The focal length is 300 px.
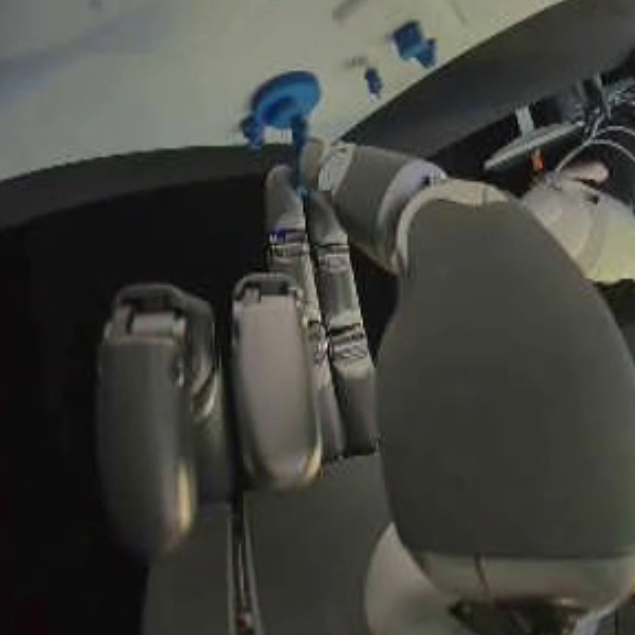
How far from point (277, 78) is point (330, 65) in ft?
0.15

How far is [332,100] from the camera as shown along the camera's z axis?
27.6 centimetres

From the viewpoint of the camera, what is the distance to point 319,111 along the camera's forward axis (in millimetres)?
291

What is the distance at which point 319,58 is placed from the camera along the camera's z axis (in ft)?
0.66

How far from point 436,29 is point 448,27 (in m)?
0.01

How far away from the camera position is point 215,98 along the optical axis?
0.20 meters

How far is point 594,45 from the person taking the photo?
0.24 metres

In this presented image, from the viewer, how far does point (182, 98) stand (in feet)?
0.61

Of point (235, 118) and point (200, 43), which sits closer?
point (200, 43)

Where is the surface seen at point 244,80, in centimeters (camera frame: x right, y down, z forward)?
(-6.3, -13.9, 19.8)

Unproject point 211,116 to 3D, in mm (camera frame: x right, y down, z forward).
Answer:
(-95, -129, 224)

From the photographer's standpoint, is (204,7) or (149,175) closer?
(204,7)

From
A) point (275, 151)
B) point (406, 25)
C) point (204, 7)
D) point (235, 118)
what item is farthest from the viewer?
point (275, 151)

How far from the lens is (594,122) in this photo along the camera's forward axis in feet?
2.57

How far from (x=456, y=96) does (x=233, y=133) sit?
0.32 metres

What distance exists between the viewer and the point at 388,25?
175 millimetres

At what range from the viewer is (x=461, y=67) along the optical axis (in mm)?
274

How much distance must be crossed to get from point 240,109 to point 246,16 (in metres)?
0.10

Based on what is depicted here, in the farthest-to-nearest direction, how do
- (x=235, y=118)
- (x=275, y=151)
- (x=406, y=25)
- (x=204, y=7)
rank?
(x=275, y=151) → (x=235, y=118) → (x=406, y=25) → (x=204, y=7)

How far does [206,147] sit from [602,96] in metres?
1.37

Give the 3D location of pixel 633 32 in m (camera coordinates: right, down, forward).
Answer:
(0.468, -0.358, 0.188)

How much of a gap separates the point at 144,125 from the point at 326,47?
0.477ft

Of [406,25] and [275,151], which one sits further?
[275,151]
